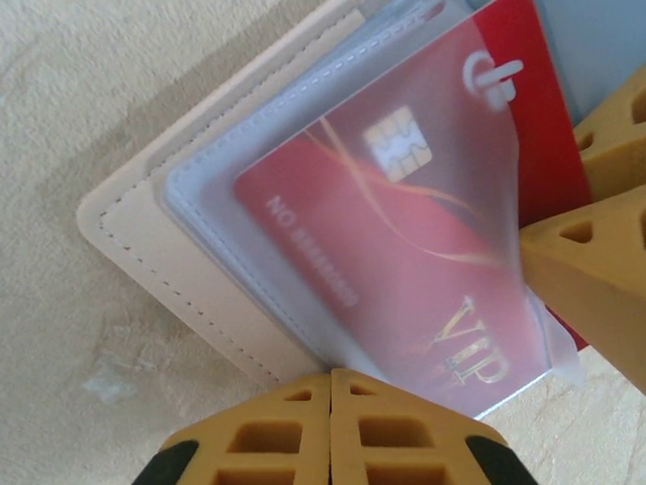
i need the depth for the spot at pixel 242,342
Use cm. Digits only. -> 8.7
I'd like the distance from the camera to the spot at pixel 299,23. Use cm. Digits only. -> 7.3
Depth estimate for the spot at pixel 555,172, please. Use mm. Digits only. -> 77
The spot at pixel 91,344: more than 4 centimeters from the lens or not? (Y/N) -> Y.
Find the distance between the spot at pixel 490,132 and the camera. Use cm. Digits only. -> 7.2
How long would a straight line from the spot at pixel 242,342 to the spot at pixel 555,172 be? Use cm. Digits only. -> 6.9
